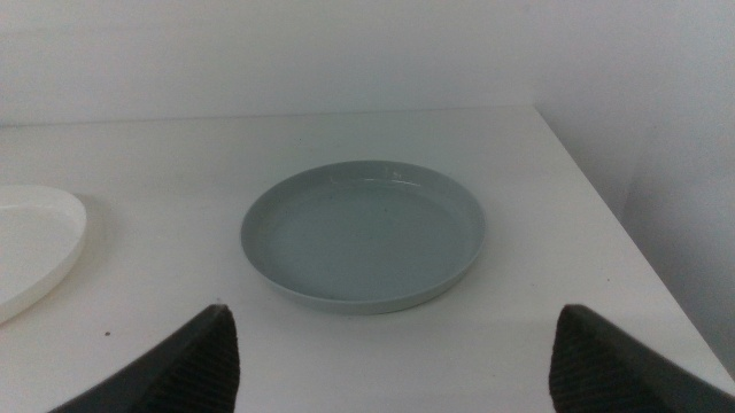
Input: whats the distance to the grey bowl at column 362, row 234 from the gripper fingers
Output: about 28.7cm
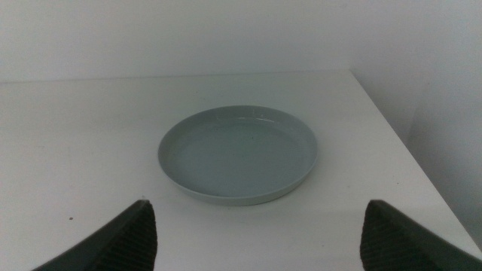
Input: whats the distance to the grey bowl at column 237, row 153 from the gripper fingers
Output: about 28.8cm
